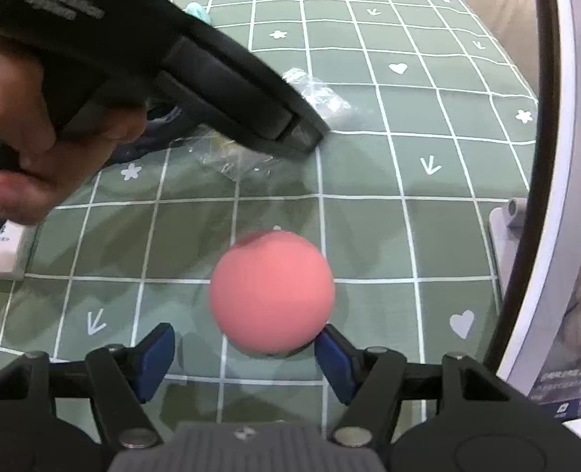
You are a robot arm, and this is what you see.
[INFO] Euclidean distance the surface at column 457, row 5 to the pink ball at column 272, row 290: 0.381 m
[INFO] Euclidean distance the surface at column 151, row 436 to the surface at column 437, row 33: 0.351 m
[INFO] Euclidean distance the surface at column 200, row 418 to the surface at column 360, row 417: 0.104 m
